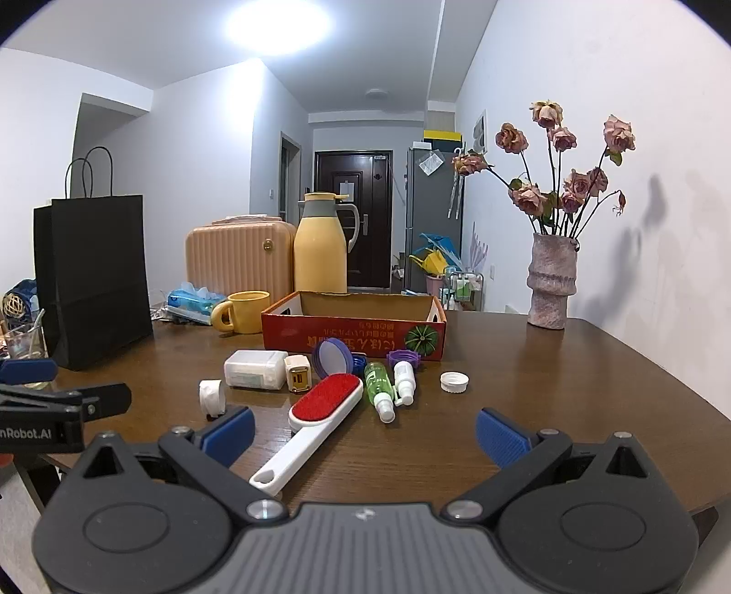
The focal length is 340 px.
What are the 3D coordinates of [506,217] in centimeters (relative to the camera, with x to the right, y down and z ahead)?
(82.1, -66.1, 180.4)

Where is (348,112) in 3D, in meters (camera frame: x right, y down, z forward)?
(-0.260, -3.152, 4.214)

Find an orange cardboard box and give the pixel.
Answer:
(352, 336)

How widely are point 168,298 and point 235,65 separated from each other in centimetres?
315.9

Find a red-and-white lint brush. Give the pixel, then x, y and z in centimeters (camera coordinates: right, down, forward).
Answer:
(315, 416), at (-5.5, 9.4, 35.7)

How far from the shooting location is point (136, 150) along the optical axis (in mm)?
2725

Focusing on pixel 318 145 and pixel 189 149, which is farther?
pixel 318 145

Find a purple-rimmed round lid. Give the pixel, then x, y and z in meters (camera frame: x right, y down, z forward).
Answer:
[334,357], at (-0.046, 0.040, 0.483)

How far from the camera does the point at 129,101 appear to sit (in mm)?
2259

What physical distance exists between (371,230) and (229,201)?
2493 mm

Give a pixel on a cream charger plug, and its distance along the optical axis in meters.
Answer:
(298, 379), 0.461 meters

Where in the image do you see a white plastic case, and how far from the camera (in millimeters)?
[255, 369], 457 millimeters

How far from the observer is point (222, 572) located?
1.50 inches

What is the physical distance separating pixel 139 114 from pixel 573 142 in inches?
162.03

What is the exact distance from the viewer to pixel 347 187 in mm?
4771

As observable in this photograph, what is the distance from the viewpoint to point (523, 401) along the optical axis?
1.454 feet

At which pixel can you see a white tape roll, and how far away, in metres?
[213,396], 0.374 metres

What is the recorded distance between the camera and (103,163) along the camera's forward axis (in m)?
2.771

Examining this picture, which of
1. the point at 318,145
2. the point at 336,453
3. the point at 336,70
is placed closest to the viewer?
the point at 336,453

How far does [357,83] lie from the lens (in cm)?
325.8

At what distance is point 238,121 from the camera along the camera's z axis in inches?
102.72

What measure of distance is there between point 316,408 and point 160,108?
3974mm

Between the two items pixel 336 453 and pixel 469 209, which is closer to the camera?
pixel 336 453
